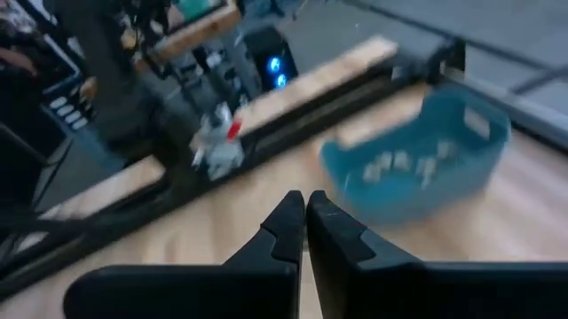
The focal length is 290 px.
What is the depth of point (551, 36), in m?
1.653
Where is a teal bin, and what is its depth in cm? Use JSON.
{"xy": [454, 137], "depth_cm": 31.4}
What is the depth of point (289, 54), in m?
1.821
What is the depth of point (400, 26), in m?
2.368
